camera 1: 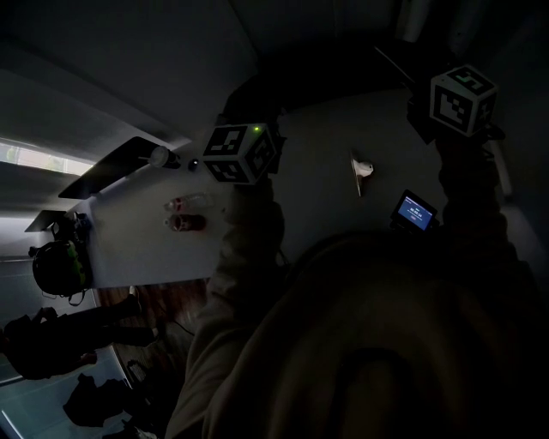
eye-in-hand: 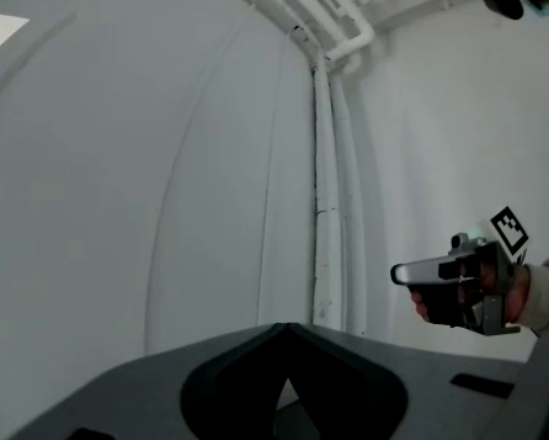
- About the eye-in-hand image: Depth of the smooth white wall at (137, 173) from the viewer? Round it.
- Approximately 32 centimeters.
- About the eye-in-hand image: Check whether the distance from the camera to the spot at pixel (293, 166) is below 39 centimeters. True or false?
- False.
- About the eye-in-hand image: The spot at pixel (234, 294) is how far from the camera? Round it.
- Close to 42 centimeters.
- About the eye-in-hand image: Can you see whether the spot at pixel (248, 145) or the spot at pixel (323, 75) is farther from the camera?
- The spot at pixel (323, 75) is more distant.
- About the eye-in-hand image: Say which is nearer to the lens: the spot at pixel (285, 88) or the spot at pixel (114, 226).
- The spot at pixel (114, 226) is closest.
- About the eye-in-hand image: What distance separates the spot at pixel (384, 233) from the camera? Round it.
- About 88 centimeters.
